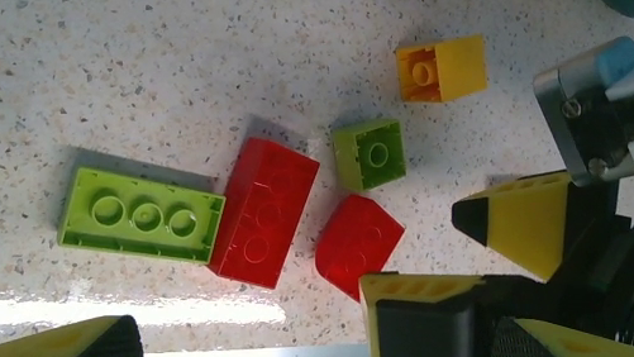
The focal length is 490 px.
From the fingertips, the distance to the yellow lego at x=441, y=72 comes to 7.9 in.
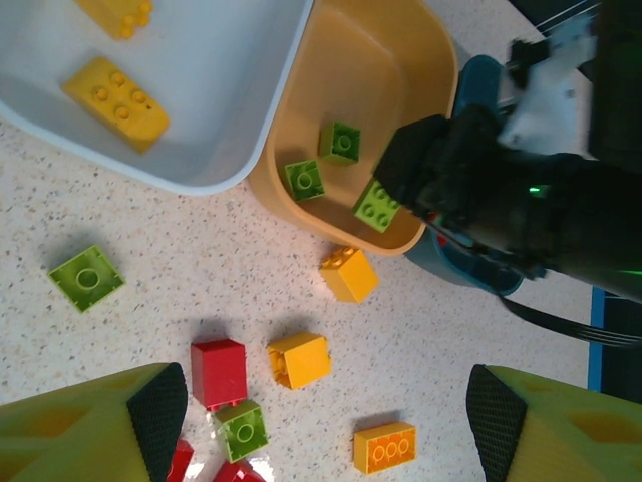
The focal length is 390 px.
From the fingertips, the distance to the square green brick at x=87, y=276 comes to 8.3 in.
